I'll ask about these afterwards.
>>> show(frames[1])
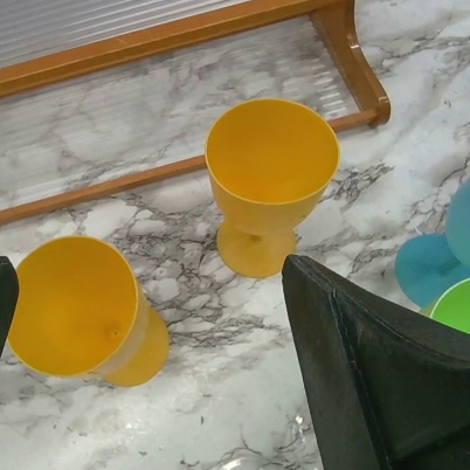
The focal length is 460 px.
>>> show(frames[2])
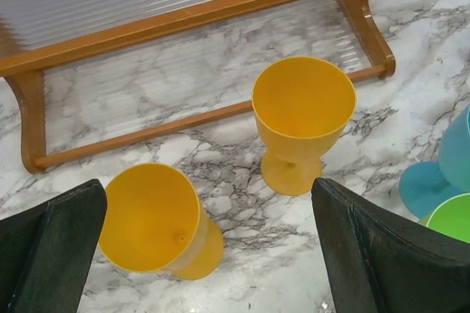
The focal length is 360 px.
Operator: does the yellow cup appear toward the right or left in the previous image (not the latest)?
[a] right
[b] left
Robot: b
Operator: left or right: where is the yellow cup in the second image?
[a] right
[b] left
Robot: b
